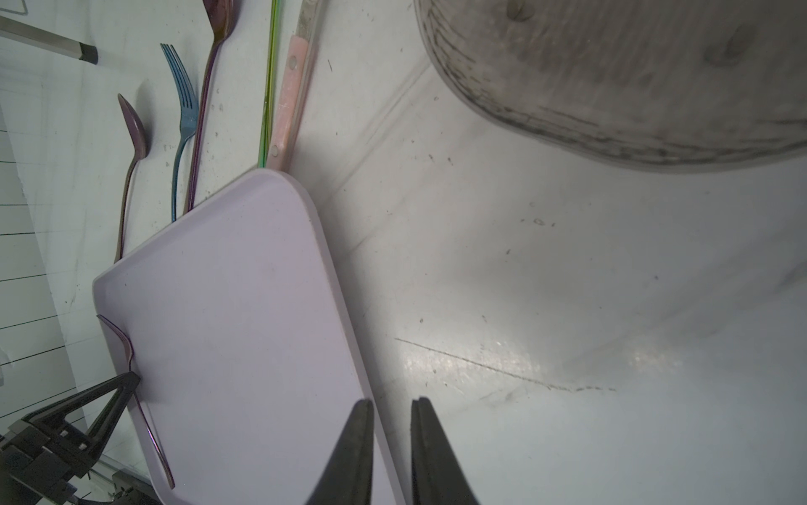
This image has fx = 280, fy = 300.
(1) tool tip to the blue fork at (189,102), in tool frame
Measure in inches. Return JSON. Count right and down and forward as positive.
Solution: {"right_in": -6.4, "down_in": -3.4, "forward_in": 7.1}
